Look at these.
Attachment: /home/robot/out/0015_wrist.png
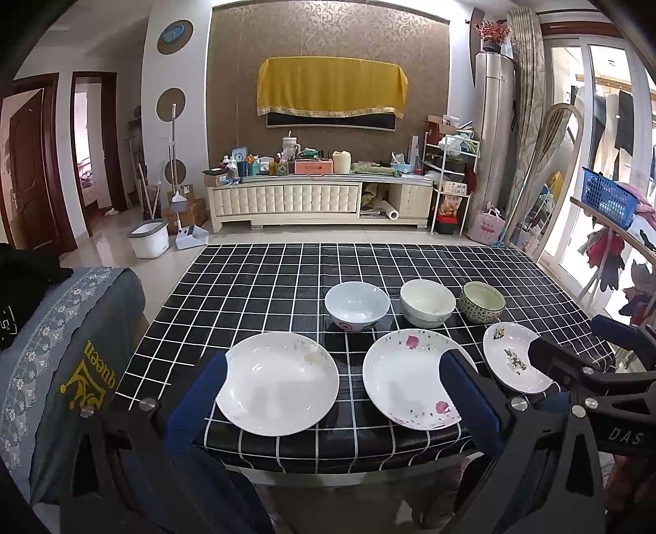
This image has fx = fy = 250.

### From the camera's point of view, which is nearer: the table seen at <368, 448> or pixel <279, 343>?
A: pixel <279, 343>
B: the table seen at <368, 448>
B: the table seen at <368, 448>

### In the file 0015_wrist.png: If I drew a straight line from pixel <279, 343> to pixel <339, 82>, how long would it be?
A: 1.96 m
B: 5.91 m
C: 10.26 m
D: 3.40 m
A: 1.96 m

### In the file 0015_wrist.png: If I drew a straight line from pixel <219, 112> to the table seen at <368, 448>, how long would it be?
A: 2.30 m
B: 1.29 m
A: 2.30 m

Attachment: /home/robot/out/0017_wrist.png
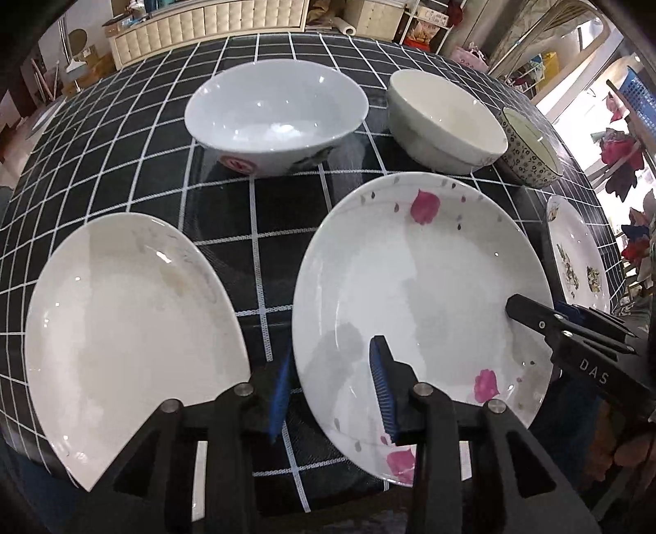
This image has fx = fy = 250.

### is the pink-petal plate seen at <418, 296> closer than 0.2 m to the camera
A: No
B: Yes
B: Yes

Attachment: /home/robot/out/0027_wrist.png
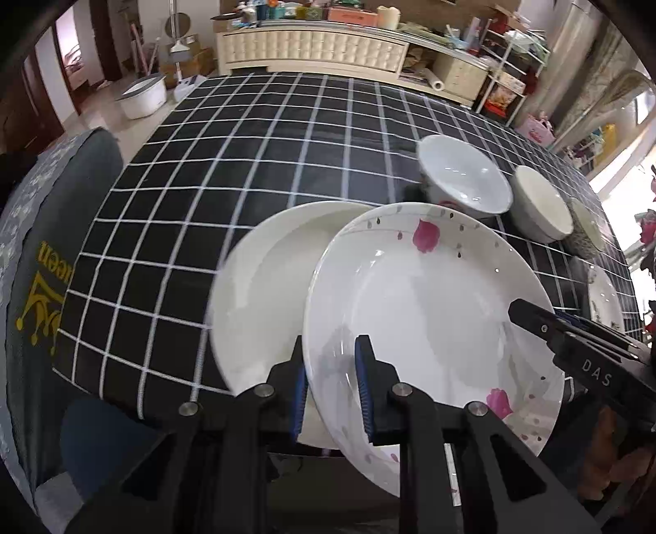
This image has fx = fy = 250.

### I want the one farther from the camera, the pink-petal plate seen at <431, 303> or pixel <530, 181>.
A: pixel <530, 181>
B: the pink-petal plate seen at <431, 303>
A: pixel <530, 181>

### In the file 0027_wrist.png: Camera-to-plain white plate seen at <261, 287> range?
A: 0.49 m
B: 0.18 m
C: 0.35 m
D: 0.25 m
B: 0.18 m

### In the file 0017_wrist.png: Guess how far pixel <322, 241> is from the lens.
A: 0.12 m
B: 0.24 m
A: 0.12 m

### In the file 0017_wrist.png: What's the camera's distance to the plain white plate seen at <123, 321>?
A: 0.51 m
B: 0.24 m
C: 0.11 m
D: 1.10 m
C: 0.11 m

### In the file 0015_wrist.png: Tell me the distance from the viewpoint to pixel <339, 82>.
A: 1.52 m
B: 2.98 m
A: 1.52 m

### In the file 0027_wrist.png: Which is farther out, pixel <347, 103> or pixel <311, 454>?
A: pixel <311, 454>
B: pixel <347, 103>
B: pixel <347, 103>

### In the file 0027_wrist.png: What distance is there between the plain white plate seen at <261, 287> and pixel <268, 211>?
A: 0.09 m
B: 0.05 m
A: 0.09 m

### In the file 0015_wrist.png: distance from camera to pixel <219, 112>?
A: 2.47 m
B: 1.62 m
B: 1.62 m

